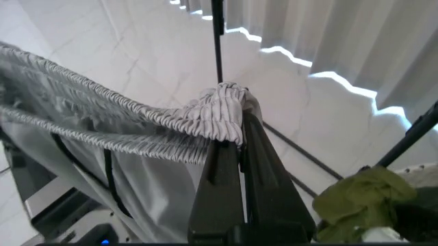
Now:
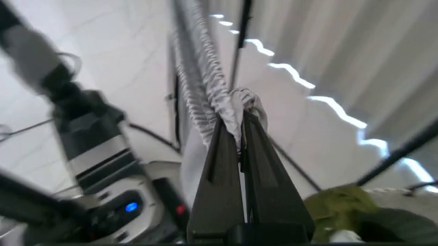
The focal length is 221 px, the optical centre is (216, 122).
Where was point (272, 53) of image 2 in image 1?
[260, 38]
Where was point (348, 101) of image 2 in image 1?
[353, 73]
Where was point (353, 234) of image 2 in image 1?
[390, 231]
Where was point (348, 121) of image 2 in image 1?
[358, 93]
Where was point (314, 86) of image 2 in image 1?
[312, 63]
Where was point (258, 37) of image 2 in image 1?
[243, 25]
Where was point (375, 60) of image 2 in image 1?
[374, 20]
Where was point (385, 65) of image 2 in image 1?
[387, 23]
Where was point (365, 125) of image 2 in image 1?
[375, 94]
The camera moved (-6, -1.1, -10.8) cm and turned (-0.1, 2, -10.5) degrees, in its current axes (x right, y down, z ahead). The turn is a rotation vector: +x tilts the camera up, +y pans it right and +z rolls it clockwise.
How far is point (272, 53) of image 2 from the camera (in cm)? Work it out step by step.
Match in image 1: (260, 38)
Lens distortion: small
Without the rotation = (260, 38) rotated by (0.1, -2, 10.5) degrees = (267, 47)
Disparity in y = 47 - 53 = -6 px, too small to triangulate
Depth ≈ 165.5 cm
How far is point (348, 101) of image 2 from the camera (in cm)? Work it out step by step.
Match in image 1: (353, 73)
Lens distortion: small
Without the rotation = (353, 73) rotated by (0.1, -2, 10.5) degrees = (349, 98)
Disparity in y = 98 - 101 = -3 px, too small to triangulate
Depth ≈ 134.0 cm
